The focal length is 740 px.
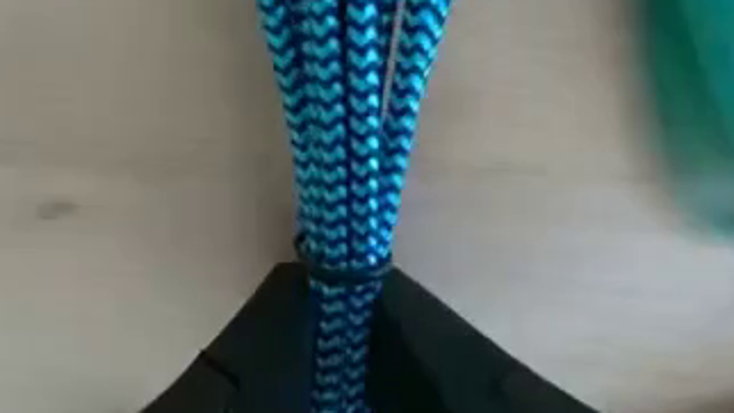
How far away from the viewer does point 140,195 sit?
4.22 inches

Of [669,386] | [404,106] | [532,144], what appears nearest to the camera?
[404,106]

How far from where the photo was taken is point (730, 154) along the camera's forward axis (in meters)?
0.122

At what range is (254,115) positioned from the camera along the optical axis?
0.350 ft

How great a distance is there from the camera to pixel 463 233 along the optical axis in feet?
0.393

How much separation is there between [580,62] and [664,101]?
1.5cm

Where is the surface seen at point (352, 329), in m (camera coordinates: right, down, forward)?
(-0.002, 0.016, 0.096)

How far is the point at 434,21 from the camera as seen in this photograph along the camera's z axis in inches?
3.61

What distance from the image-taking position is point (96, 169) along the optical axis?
105 millimetres

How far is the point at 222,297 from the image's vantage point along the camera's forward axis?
11.6 cm

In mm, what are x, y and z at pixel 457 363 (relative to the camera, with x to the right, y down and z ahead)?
(9, 16, 76)

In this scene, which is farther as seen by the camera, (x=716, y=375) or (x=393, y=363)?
(x=716, y=375)

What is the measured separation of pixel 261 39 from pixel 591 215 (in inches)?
2.34

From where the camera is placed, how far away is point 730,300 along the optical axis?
5.27 inches

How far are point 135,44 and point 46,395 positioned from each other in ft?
0.197

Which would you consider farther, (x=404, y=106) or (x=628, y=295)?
(x=628, y=295)

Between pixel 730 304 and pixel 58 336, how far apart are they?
0.366 feet
